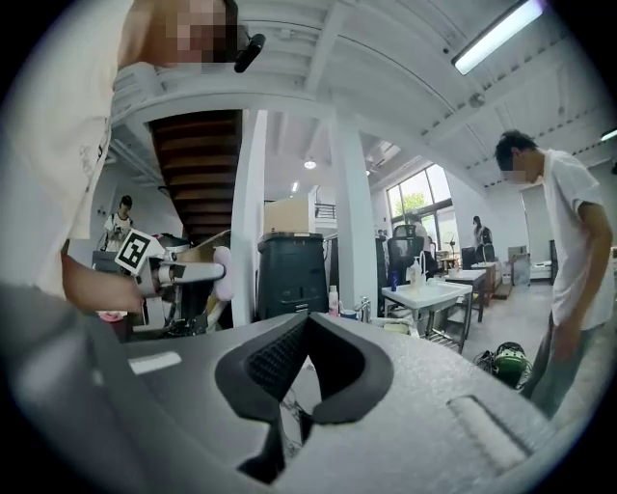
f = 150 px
the spot at (421, 279) depth: 115.2 centimeters
the spot at (303, 155) depth: 620.5 centimeters
the spot at (257, 112) depth: 114.8 centimeters
the spot at (306, 110) depth: 118.8 centimeters
the spot at (225, 307) depth: 121.3 centimeters
